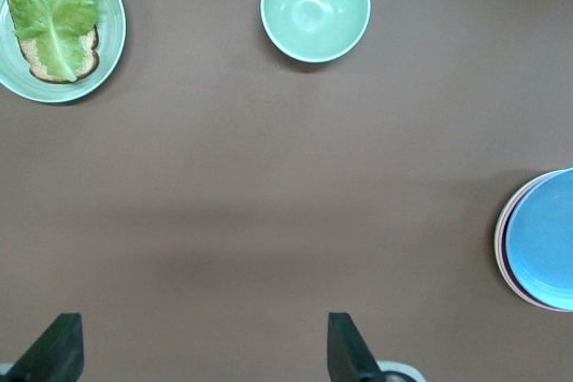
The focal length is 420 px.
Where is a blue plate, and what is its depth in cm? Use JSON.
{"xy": [543, 239], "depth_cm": 57.0}
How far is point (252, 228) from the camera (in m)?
0.58
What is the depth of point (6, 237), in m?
0.59
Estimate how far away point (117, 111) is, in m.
0.57
